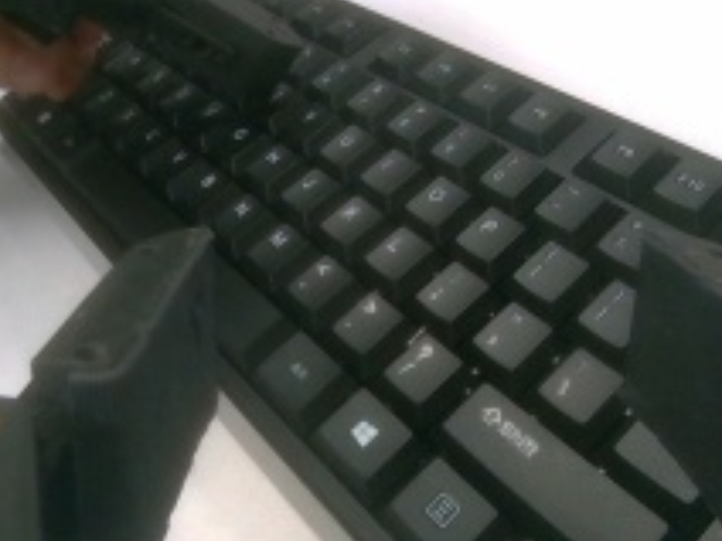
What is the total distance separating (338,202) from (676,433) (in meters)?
0.133

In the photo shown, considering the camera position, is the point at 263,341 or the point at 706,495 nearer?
the point at 706,495

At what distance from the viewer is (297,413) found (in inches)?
6.73

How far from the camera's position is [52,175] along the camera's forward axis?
0.258 metres

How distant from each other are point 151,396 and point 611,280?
129mm

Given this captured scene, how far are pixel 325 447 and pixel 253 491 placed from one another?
3.0cm

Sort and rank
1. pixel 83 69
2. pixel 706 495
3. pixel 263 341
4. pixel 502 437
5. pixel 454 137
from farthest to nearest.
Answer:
pixel 83 69 > pixel 454 137 > pixel 263 341 > pixel 502 437 > pixel 706 495

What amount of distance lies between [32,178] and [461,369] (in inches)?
7.81

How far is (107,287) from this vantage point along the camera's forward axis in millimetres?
83

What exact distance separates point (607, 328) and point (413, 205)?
0.201 ft

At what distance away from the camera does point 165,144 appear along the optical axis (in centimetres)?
24.5

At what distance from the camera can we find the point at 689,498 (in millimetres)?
138

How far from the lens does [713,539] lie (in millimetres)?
137

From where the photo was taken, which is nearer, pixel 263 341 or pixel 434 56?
pixel 263 341

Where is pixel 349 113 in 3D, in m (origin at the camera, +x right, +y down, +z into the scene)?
(-0.004, -0.050, 0.233)

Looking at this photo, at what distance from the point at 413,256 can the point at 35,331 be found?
126 millimetres

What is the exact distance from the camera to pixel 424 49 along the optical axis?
23.9 cm

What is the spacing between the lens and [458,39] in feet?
0.911

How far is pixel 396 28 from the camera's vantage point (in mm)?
256

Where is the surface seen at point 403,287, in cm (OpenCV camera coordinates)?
(1.1, 0.4, 18.5)

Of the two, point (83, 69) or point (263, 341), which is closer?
point (263, 341)

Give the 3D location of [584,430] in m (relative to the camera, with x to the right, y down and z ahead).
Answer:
(0.045, 0.032, 0.152)

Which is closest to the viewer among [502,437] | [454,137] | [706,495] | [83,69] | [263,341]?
[706,495]
